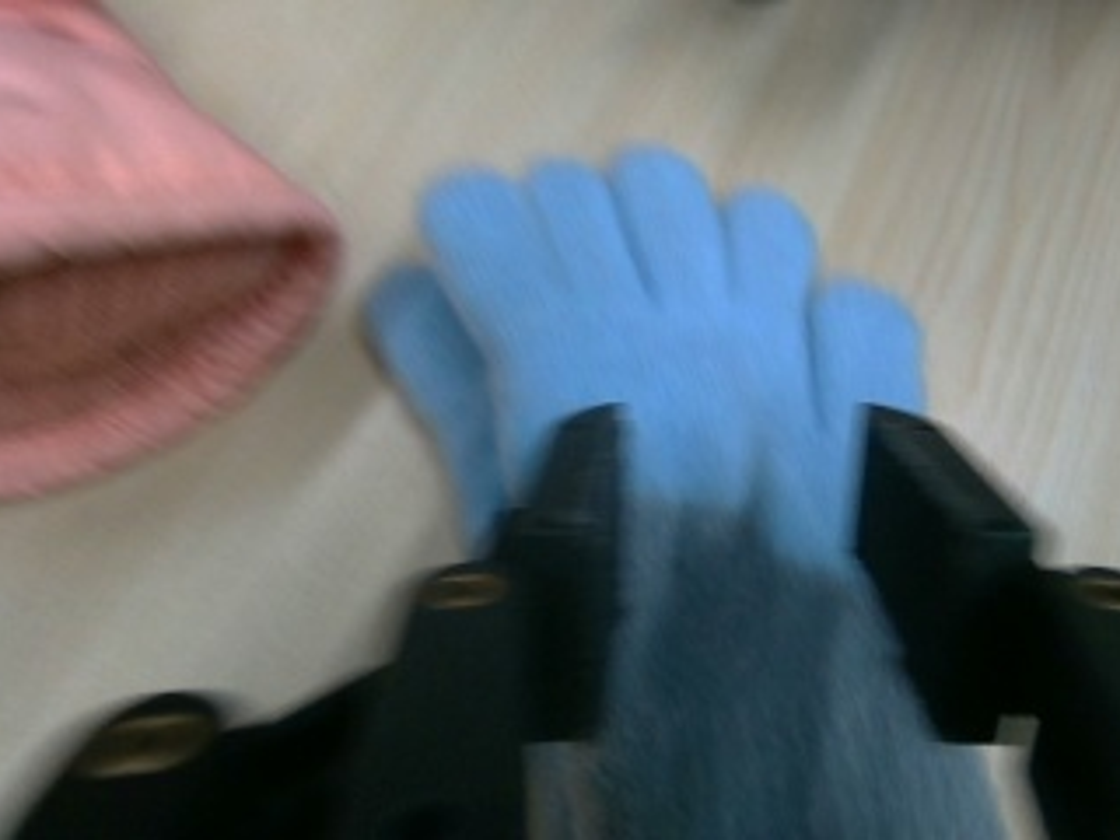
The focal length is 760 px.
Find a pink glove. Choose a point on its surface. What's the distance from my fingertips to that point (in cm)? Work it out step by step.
Where the fingertips would meet: at (740, 470), depth ≈ 11.4 cm
Pink glove: at (138, 253), depth ≈ 9.8 cm
Forward = object depth − fingertip depth = 9.8 − 11.4 = -1.6 cm
Right of the fingertips ≈ -8.0 cm
Down from the fingertips ≈ -2.9 cm
Total distance = √(forward² + right² + down²) = √((-1.6)² + (-8.0)² + (-2.9)²) = 8.7 cm
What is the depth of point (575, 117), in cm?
16.6
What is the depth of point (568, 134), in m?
0.16
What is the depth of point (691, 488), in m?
0.11
